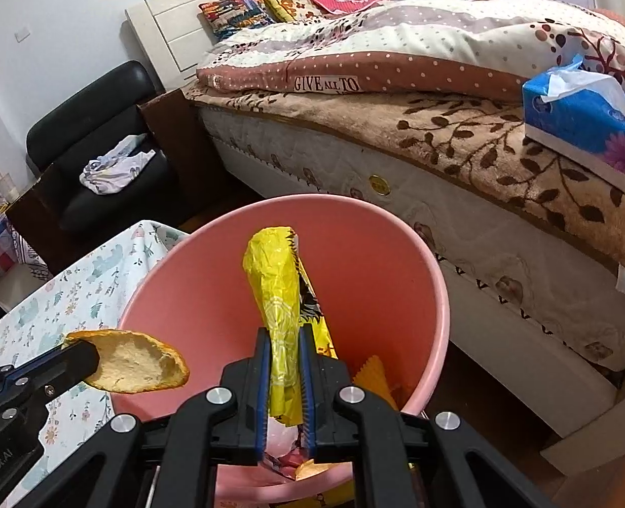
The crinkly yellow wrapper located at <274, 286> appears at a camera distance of 124 millimetres.
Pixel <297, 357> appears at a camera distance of 109 millimetres.
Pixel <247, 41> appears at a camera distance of 1117 millimetres.
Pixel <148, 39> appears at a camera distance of 1231 millimetres.
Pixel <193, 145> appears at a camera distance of 1153 millimetres.
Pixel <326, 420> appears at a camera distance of 74 millimetres.
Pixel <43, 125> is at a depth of 1108 millimetres.
